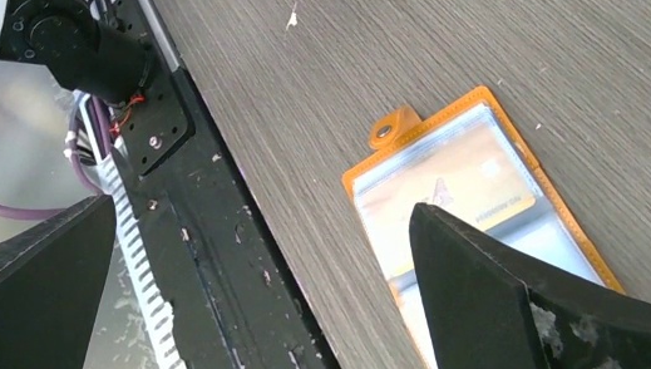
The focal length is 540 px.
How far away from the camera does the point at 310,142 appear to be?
37.7 centimetres

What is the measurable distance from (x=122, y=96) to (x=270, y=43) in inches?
5.70

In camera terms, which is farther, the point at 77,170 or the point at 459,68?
the point at 77,170

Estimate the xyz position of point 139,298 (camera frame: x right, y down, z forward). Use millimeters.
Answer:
(-149, 91, 428)

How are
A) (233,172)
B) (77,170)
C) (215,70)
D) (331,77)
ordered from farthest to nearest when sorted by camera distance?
(77,170)
(215,70)
(233,172)
(331,77)

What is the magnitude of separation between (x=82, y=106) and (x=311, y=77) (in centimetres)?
27.9

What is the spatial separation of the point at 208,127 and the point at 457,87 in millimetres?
200

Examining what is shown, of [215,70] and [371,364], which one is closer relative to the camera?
[371,364]

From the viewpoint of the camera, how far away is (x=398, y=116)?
31.8cm

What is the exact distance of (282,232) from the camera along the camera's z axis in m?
0.374

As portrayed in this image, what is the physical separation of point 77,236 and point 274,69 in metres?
0.306

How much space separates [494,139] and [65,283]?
243 mm

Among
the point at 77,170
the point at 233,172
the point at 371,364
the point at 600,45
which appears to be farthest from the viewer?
the point at 77,170

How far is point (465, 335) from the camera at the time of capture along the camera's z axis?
0.373 ft

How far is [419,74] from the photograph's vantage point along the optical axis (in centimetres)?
34.5

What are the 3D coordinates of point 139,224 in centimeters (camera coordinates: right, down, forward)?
(-15.6, 3.3, 44.3)

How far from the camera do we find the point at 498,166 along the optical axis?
0.297m

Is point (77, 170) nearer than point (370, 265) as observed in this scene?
No

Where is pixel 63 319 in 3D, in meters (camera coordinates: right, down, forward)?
(-0.056, 0.029, 0.112)

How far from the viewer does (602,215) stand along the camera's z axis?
0.280 m

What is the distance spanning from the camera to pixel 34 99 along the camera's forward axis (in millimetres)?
583

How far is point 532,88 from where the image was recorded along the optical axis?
0.308 m
